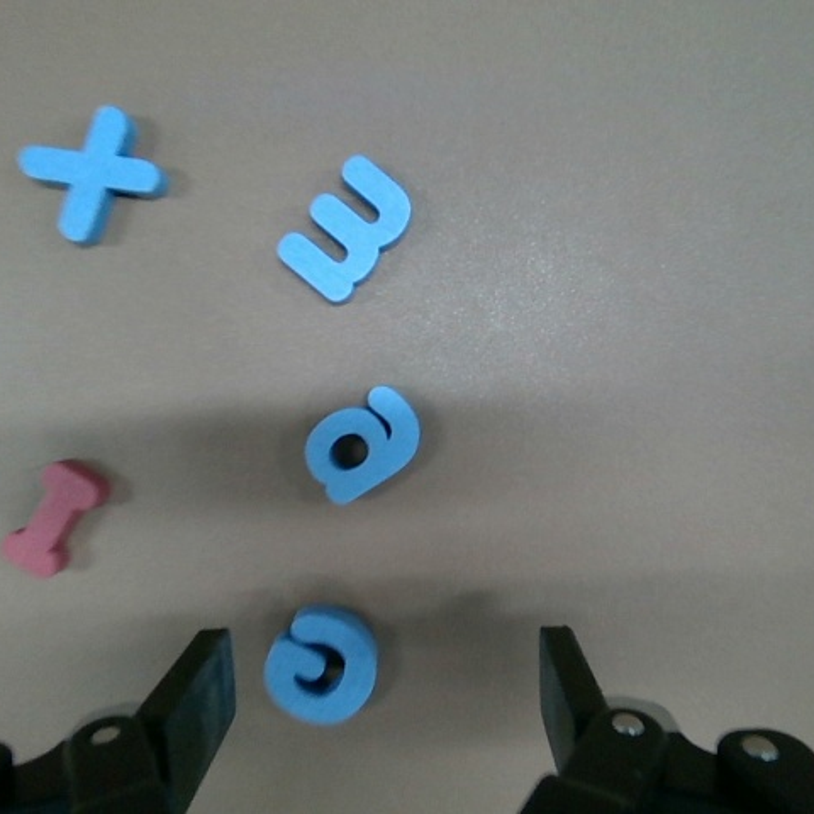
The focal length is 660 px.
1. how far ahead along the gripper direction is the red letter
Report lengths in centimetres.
2.5 cm
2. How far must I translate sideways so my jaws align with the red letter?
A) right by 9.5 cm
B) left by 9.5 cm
B
